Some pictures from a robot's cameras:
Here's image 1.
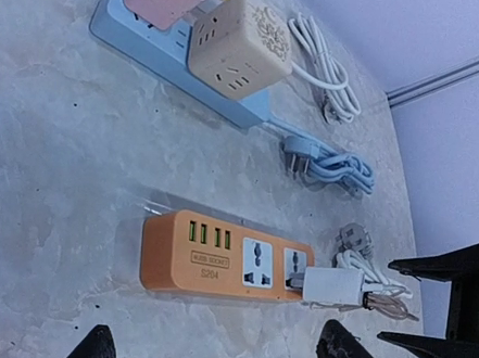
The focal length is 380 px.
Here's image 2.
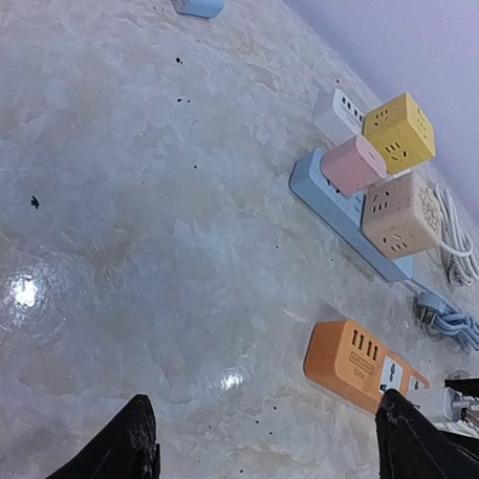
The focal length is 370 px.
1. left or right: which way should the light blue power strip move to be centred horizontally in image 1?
right
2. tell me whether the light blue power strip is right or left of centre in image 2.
right
